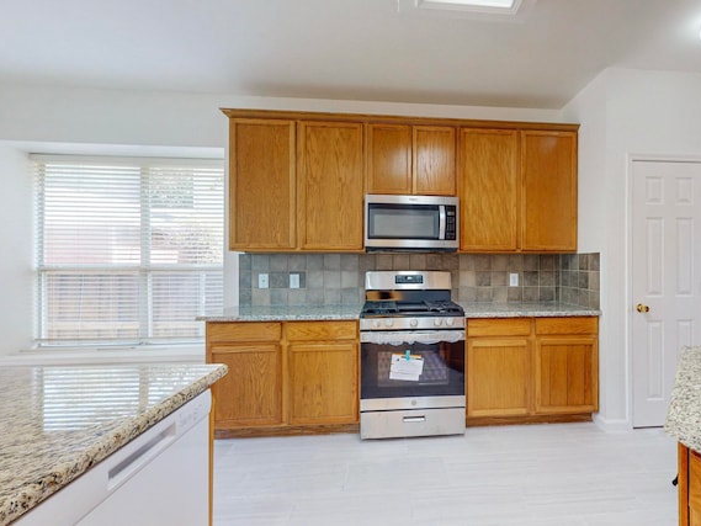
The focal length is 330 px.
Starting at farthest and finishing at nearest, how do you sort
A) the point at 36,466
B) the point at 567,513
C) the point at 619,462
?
1. the point at 619,462
2. the point at 567,513
3. the point at 36,466

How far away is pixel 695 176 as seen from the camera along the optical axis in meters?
2.48

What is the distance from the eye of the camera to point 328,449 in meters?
2.22

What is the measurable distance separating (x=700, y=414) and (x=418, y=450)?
5.90 feet

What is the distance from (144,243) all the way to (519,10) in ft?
10.6

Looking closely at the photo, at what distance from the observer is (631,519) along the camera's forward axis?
1604 millimetres

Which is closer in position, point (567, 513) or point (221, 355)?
point (567, 513)

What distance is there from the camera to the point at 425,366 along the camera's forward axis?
2358 mm

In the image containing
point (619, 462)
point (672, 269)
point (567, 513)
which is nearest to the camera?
point (567, 513)

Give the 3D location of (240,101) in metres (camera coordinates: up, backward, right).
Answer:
(1.36, -2.78, -0.92)

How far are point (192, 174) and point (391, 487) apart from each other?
290 cm

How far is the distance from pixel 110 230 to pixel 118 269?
0.35 meters

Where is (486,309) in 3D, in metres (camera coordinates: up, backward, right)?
(-0.36, -2.53, 1.04)

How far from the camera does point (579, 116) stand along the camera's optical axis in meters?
2.75

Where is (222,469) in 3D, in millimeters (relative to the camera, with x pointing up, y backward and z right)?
(-1263, -2008, -781)

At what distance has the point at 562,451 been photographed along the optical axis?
217 cm

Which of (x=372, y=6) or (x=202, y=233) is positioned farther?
(x=202, y=233)

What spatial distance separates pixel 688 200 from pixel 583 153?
0.80 m

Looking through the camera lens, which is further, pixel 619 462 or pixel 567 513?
pixel 619 462

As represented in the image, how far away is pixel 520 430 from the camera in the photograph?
7.98ft

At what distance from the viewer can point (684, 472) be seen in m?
0.75

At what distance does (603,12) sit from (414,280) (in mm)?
2070

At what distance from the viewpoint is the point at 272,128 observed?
98.7 inches
